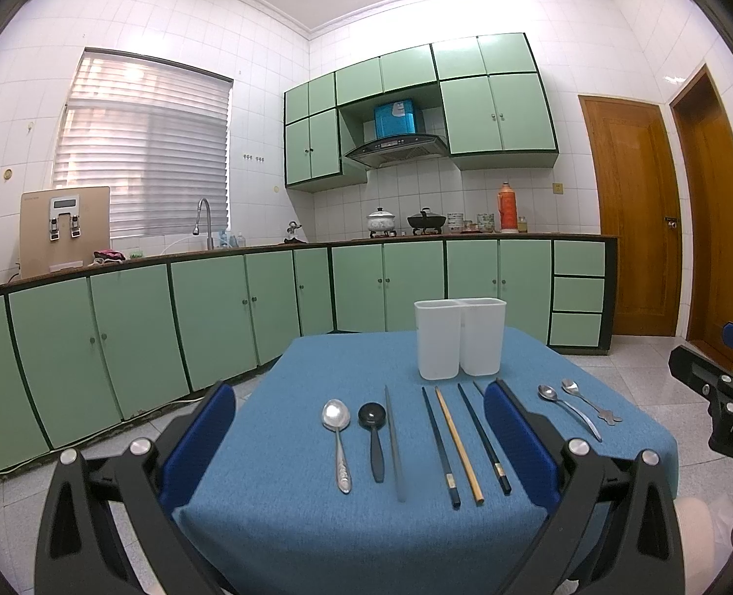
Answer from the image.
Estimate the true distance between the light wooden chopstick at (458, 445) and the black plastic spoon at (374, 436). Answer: Just about 0.10 m.
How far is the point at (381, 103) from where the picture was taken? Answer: Roughly 2.24 m from the viewpoint.
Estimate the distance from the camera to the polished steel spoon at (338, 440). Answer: It's roughly 0.32 m from the lens.
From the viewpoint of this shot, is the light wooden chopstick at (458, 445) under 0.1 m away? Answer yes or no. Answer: no
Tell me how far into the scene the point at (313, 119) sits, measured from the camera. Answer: Its depth is about 2.42 m.
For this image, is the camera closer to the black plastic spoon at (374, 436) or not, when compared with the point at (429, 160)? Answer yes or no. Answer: yes
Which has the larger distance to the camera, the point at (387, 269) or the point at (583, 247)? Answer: The point at (387, 269), it's more distant.
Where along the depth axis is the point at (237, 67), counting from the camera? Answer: I'd estimate 1.97 m.
